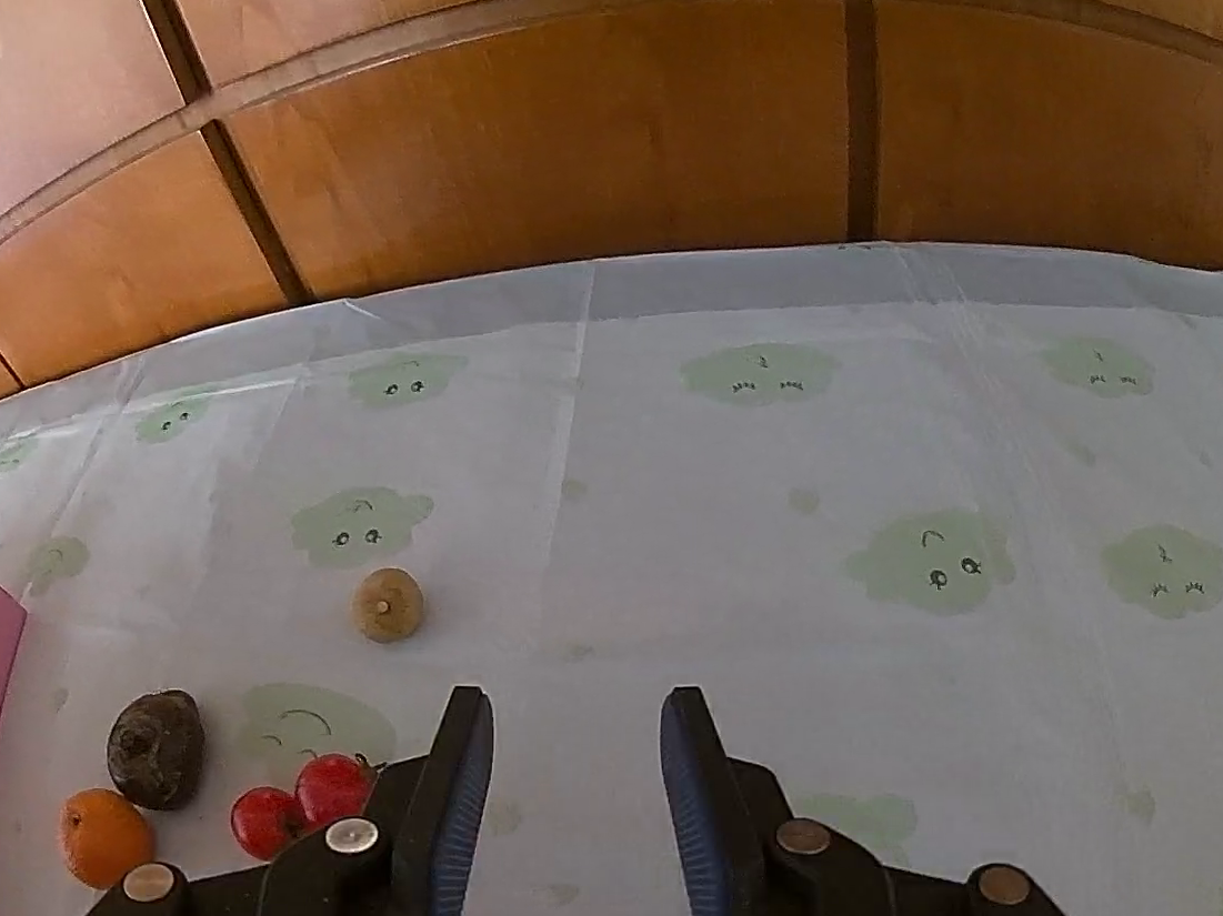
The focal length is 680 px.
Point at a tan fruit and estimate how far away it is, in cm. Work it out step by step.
Position in the image: (388, 602)
Edge pixels: (388, 567), (388, 643)
Apparent span = 643 - 567 = 76 px
True span: about 2.7 cm
Depth = focal length * true span / apparent span = 680 * 2.7 / 76 = 24.2 cm
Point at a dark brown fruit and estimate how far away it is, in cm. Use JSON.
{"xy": [154, 746], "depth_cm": 20.9}
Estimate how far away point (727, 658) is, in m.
0.220
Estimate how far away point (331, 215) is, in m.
0.392
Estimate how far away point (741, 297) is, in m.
0.336
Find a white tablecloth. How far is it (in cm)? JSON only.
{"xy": [924, 472], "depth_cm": 24.8}
